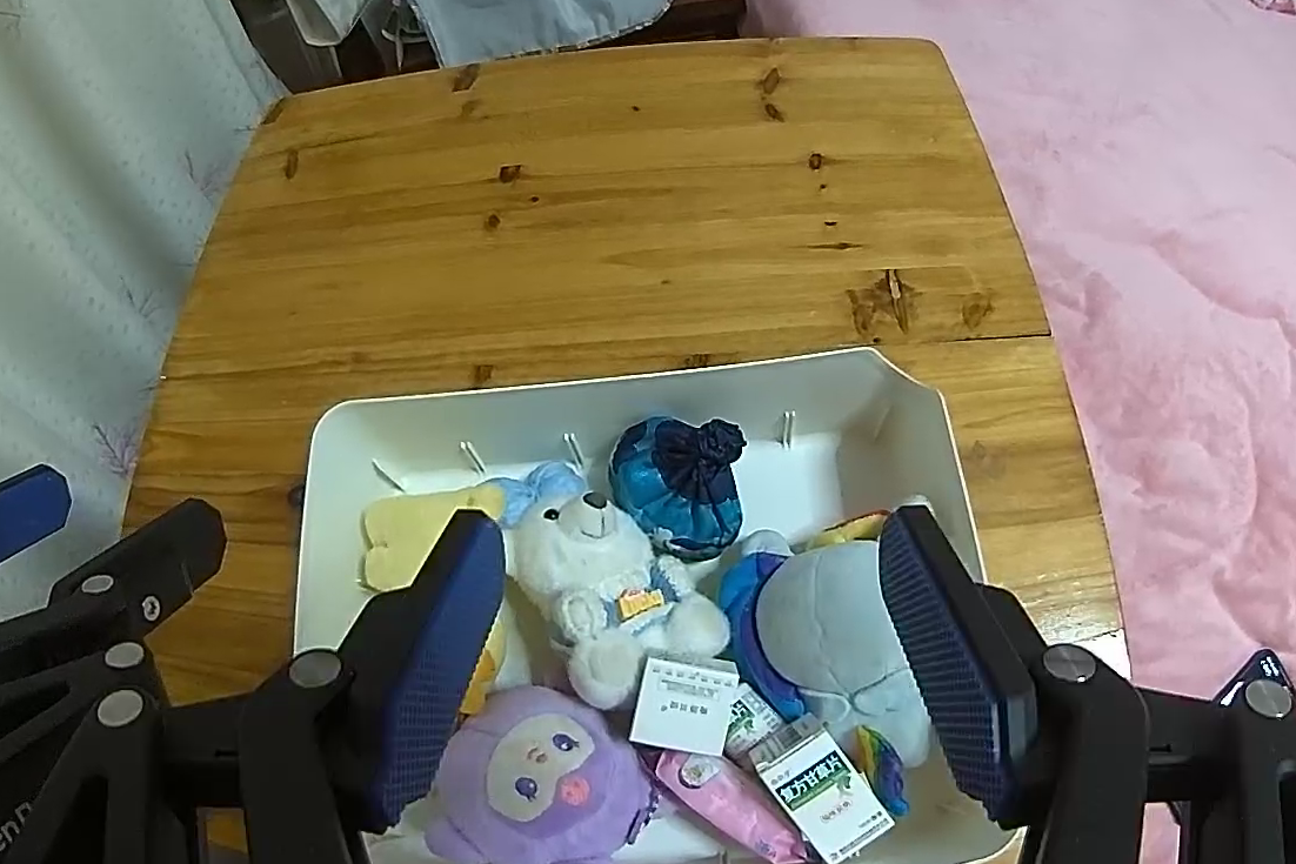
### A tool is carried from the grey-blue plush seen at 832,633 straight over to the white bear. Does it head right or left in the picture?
left

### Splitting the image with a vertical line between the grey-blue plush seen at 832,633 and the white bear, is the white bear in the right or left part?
left

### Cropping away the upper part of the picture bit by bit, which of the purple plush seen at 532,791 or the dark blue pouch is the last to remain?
the purple plush

